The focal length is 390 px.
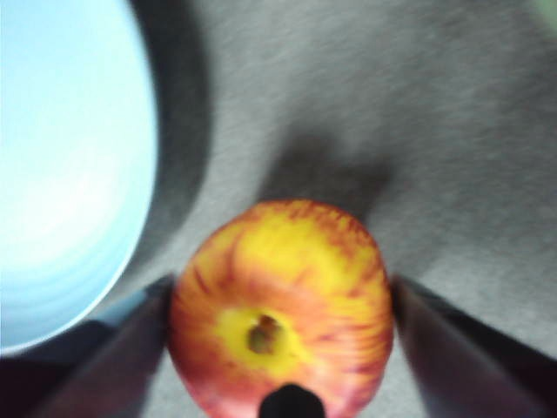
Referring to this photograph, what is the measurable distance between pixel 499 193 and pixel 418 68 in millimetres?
56

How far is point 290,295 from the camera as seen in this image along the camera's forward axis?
0.101 m

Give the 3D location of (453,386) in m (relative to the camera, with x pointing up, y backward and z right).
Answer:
(-0.038, -0.083, 0.036)

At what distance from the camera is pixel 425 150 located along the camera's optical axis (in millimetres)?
149

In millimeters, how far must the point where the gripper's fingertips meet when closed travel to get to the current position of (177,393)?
105

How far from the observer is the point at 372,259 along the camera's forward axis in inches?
4.35

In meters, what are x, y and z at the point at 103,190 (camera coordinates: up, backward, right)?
(0.007, -0.163, -0.076)

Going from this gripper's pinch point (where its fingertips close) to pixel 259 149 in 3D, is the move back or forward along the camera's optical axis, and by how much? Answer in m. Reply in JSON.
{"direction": "forward", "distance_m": 0.034}

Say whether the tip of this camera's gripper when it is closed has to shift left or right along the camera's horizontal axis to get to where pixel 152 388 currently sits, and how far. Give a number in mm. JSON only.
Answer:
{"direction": "left", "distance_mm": 33}

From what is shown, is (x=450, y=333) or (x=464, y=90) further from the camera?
(x=464, y=90)

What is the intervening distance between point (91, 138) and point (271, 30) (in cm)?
8.3

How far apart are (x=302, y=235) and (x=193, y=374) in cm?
4.9

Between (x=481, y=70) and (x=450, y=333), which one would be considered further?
(x=481, y=70)

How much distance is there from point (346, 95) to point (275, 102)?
0.027 metres

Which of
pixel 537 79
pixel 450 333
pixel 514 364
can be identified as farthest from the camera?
pixel 537 79

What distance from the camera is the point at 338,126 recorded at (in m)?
0.151

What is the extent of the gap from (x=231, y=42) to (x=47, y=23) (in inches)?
2.84

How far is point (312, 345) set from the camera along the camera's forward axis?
102mm

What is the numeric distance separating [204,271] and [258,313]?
0.062 ft

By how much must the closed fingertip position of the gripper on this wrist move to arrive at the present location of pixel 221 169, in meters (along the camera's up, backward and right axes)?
(0.046, -0.038, -0.027)

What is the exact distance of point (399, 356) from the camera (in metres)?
0.108

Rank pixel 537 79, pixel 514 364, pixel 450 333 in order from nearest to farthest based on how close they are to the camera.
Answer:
1. pixel 514 364
2. pixel 450 333
3. pixel 537 79

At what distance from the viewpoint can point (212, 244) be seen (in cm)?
11.2

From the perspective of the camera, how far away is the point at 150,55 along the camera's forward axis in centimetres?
15.5

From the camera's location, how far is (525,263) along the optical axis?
0.501 feet

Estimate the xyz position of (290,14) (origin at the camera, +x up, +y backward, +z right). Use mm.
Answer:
(71, -145, 2)

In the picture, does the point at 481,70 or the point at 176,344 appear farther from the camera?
the point at 481,70
